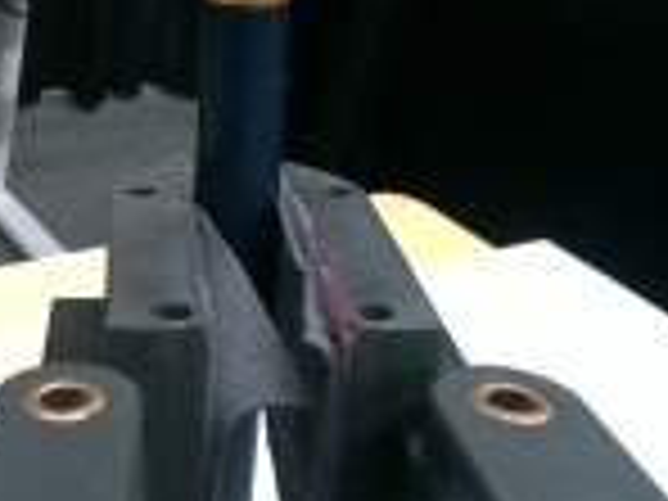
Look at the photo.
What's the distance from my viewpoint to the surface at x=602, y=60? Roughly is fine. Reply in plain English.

Relative to the camera, the surface at x=602, y=60 sits at a depth of 1.3 m.

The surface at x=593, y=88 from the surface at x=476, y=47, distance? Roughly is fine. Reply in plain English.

Straight-line distance, the surface at x=593, y=88 to the surface at x=476, y=47: 0.2 m.

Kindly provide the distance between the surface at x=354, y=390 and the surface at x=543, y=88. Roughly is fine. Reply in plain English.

distance from the surface at x=354, y=390 to the surface at x=543, y=88 is roughly 1.4 m

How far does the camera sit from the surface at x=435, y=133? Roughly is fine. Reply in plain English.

From the lens, the surface at x=435, y=133 is about 1.5 m away.

